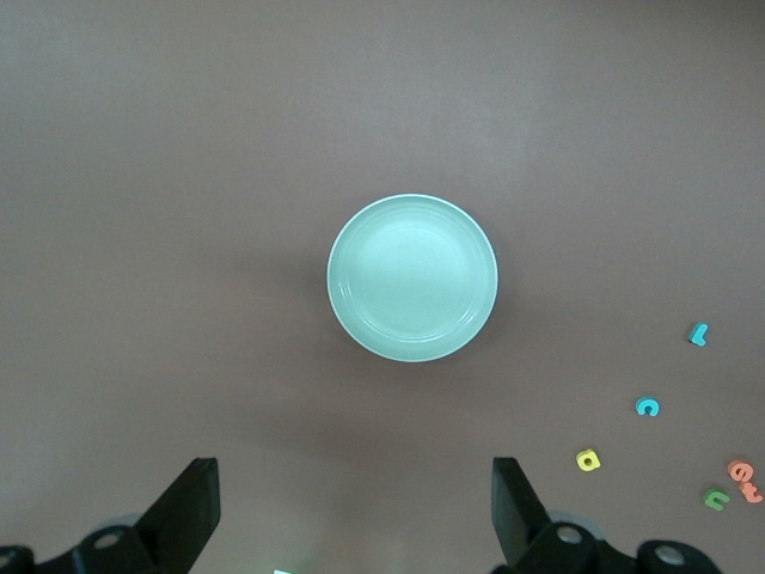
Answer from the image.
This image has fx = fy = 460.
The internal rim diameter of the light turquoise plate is 184 millimetres.
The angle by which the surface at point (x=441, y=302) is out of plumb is 88°.
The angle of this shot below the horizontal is 77°.
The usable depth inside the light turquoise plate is 16 millimetres.
